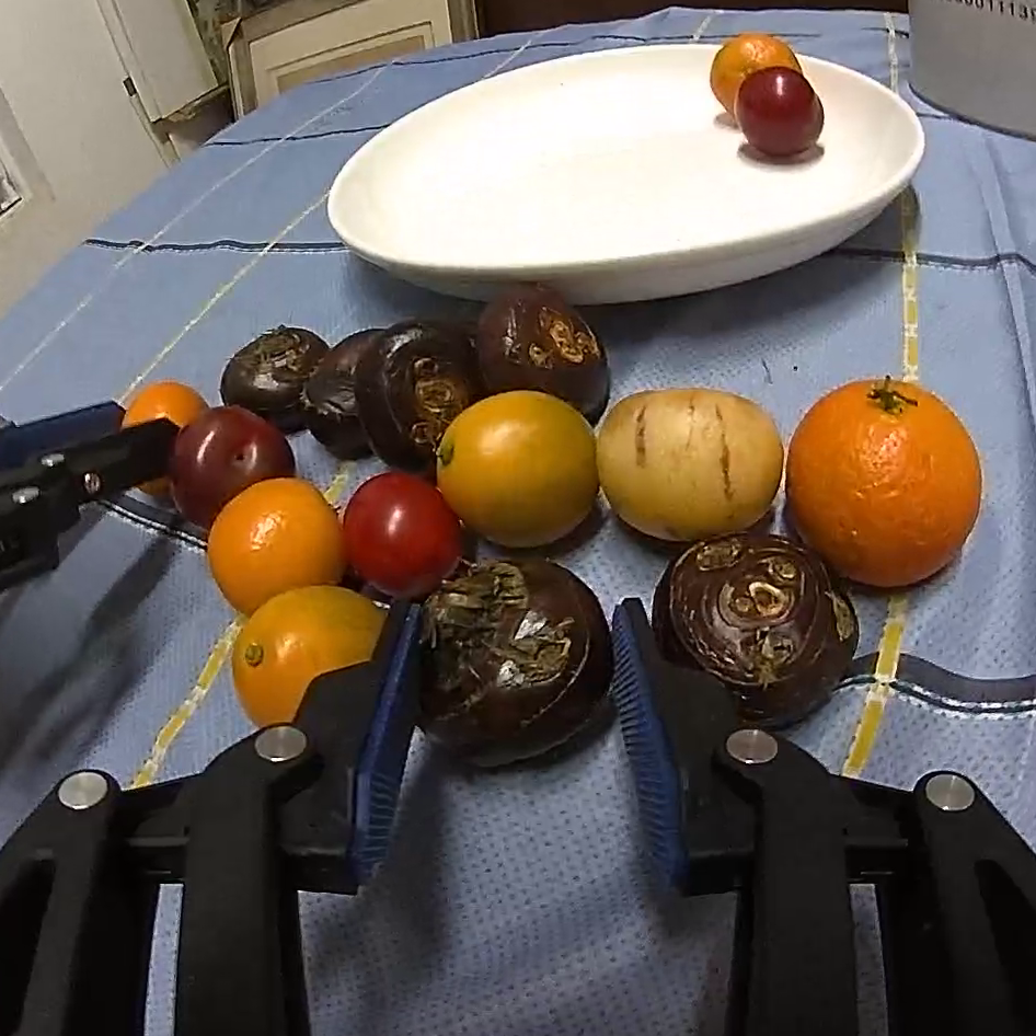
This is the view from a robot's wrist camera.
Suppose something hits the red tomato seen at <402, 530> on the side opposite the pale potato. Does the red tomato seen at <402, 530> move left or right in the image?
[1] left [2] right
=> 2
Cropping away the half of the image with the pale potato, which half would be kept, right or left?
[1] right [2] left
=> 2
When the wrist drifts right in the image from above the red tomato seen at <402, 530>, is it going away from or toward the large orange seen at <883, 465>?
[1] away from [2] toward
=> 2
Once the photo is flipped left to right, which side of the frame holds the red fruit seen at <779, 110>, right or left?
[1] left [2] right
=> 1
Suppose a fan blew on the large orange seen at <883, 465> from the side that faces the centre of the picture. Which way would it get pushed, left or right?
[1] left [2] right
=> 2
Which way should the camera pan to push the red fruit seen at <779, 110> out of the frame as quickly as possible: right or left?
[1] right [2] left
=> 2
